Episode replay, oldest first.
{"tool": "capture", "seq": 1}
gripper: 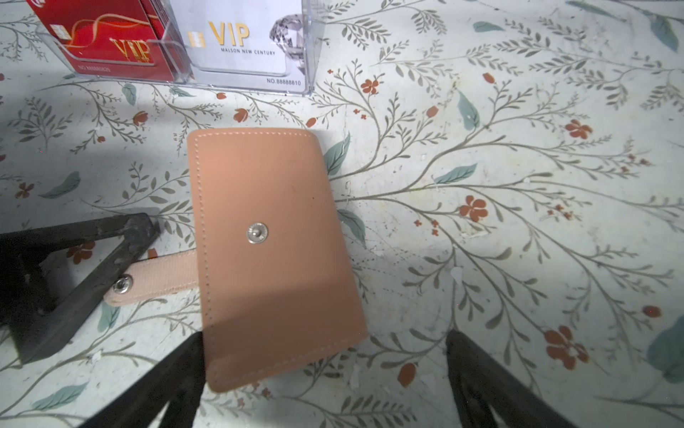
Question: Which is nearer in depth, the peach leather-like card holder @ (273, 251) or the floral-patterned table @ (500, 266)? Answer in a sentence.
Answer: The peach leather-like card holder is nearer.

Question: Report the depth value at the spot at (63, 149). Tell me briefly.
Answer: Around 176 mm.

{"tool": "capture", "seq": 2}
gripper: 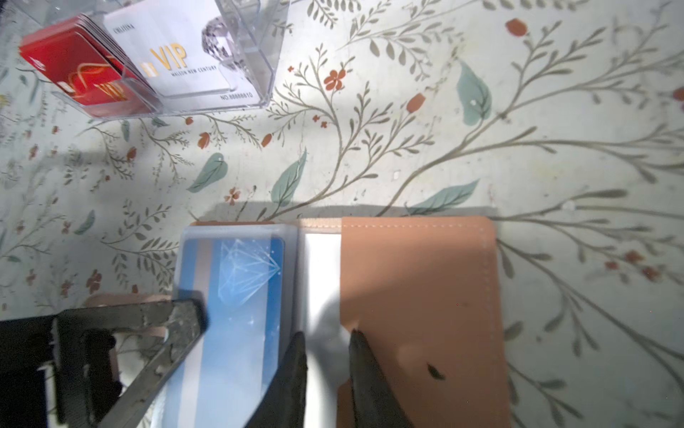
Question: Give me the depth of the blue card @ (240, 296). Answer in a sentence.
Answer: The depth is 103 mm.

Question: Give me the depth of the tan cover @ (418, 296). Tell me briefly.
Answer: Approximately 90 mm.

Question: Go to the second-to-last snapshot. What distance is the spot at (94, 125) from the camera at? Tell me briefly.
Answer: Looks like 181 mm.

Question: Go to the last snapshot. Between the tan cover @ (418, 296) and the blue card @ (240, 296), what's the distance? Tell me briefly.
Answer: Somewhere around 73 mm.

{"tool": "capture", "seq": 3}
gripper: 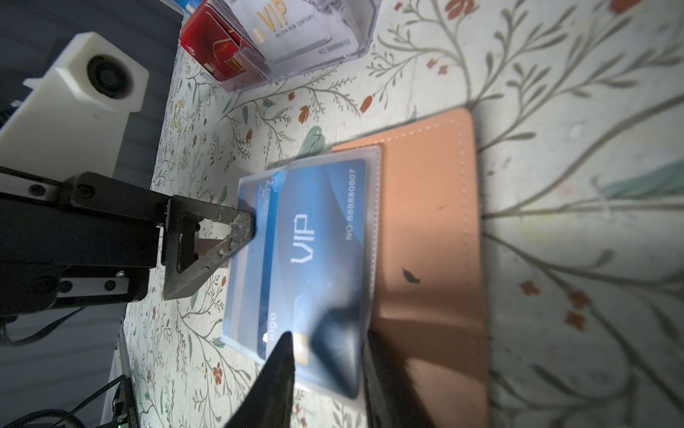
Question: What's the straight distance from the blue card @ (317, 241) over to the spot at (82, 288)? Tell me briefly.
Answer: Around 138 mm, point to point.

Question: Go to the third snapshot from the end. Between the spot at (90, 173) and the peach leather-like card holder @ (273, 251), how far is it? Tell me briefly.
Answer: 161 mm or so.

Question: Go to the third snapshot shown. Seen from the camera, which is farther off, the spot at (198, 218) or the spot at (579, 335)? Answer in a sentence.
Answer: The more distant is the spot at (198, 218).

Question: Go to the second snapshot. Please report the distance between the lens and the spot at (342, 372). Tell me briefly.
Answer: Roughly 97 mm.

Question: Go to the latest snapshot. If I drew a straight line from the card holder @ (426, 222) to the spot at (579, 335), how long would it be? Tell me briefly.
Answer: Looks like 45 mm.

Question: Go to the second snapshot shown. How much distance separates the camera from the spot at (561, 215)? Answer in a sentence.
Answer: I'd estimate 87 mm.

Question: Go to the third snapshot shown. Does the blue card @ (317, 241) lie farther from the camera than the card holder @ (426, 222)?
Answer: Yes.

